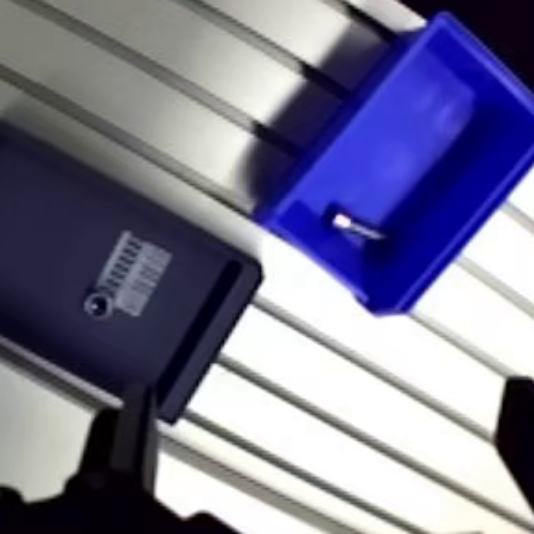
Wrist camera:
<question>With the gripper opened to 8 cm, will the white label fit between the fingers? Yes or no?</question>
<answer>yes</answer>
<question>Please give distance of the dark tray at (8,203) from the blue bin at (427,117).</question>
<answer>28.6 cm</answer>
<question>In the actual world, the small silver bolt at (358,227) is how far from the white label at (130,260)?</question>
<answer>15.3 cm</answer>
